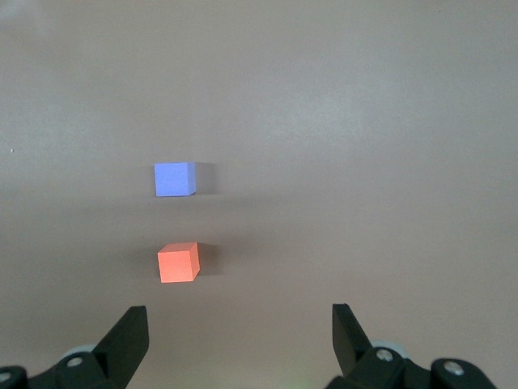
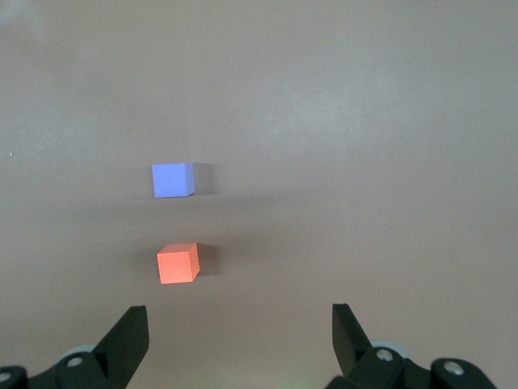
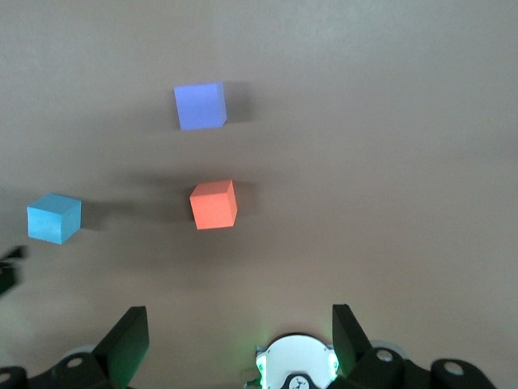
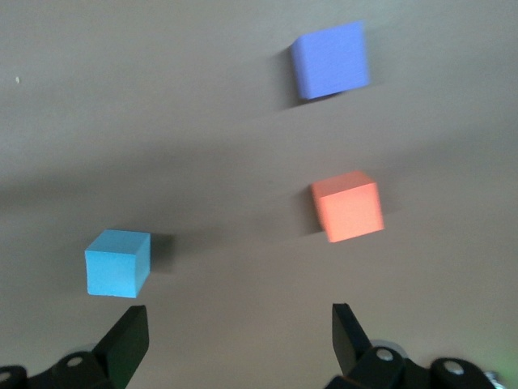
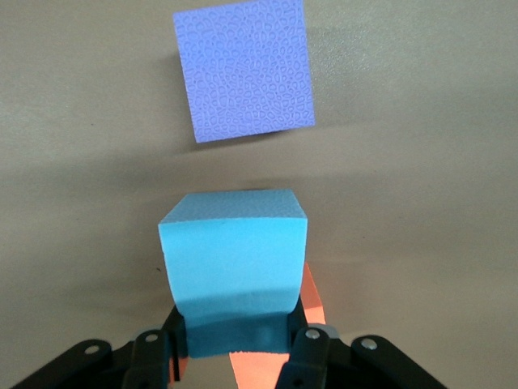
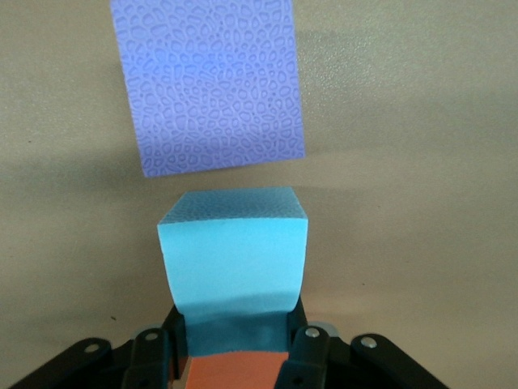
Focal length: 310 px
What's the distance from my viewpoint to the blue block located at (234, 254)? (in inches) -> Somewhere near 4.7 inches.
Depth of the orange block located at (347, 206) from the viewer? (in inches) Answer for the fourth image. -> 14.0 inches, roughly.
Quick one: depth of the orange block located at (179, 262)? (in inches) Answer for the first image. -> The orange block located at (179, 262) sits about 23.2 inches away.
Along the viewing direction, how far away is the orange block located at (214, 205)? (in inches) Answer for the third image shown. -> It's roughly 19.8 inches from the lens.
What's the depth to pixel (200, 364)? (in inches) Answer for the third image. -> It's about 29.5 inches away.
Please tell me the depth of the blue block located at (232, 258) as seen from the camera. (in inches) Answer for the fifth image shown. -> About 5.0 inches.
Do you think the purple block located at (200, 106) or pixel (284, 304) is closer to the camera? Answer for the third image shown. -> The purple block located at (200, 106) is nearer.
